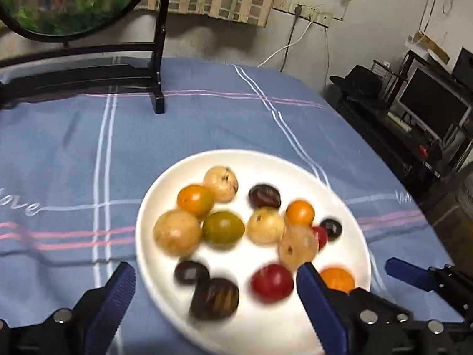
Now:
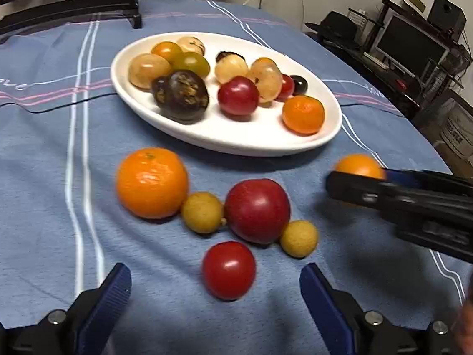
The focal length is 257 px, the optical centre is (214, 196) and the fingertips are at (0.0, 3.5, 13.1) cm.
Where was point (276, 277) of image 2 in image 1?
out of view
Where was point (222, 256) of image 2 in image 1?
out of view
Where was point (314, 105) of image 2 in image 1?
[346, 283]
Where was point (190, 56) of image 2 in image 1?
[224, 217]
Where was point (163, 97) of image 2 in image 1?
[194, 292]
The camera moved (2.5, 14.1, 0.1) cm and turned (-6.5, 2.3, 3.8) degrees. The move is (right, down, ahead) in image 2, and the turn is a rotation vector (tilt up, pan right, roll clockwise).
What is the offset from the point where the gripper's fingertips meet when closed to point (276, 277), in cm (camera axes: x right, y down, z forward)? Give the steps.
In image 1: out of view, so can't triangulate
Depth ≈ 15.3 cm
Right of the camera ≈ 3.9 cm
Down from the camera ≈ 5.0 cm
From the fingertips = (right, down, depth) - fingertips = (3.9, 5.0, 15.3) - (0.0, 3.5, 13.1) = (3.9, 1.5, 2.2) cm
If I closed now, would that point be between the fingertips? no
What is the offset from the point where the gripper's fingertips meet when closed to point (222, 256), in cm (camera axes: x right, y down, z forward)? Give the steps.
In image 1: out of view, so can't triangulate
Depth ≈ 13.2 cm
Right of the camera = (x - centre x) · depth / focal length = (222 - 214) · 13.2 / 257 = 0.4 cm
Down from the camera = (y - centre y) · depth / focal length = (256 - 196) · 13.2 / 257 = 3.1 cm
From the fingertips = (right, down, depth) - fingertips = (0.4, 3.1, 13.2) - (0.0, 3.5, 13.1) = (0.4, -0.4, 0.1) cm
If I closed now, would that point be between the fingertips? yes
